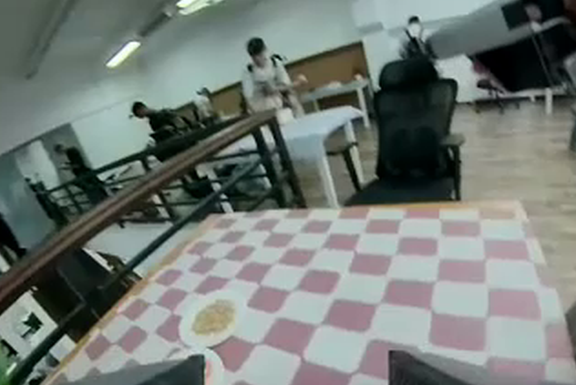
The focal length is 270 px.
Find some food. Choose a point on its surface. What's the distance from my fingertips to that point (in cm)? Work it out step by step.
Where the fingertips would meet: at (312, 348), depth ~ 11.0 cm
Food: at (217, 314), depth ~ 54.2 cm
Ahead = object depth - fingertip depth = 54.2 - 11.0 = 43.2 cm
Right of the fingertips ~ -16.5 cm
Down from the fingertips ~ 13.9 cm
Distance = sqrt(ahead**2 + right**2 + down**2) = sqrt(43.2**2 + (-16.5)**2 + 13.9**2) = 48.3 cm
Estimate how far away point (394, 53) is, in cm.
383.4
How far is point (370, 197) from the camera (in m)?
1.528
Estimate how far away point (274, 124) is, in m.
1.559
